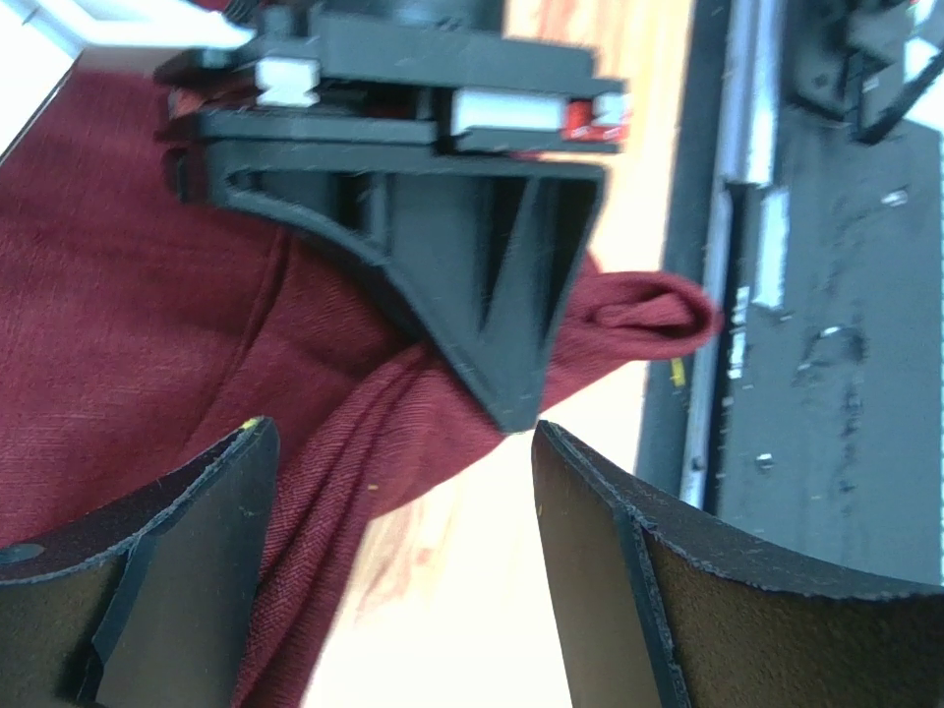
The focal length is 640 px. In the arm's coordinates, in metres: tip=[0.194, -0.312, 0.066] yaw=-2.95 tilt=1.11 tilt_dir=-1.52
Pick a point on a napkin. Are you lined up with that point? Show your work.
Napkin: pixel (66, 340)
Spot straight below the gripper: (375, 450)
Error right in the picture ≈ -0.087 m
Error up in the picture ≈ 0.030 m
Picture right, in the arm's axes = (cos(yaw), sin(yaw)) = (cos(-2.95), sin(-2.95)) = (-0.982, -0.190)
Picture up, in the arm's axes = (-sin(yaw), cos(yaw)) = (0.190, -0.982)
Move = error right · picture right + error up · picture up = -0.087 · (-0.982, -0.190) + 0.030 · (0.190, -0.982) = (0.091, -0.013) m
New position = tip + move = (0.194, -0.312) + (0.091, -0.013) = (0.285, -0.325) m
Distance to move = √(0.091² + (-0.013)²) = 0.092 m
Lined up (within 0.02 m)? 0.092 ≥ 0.02, so no
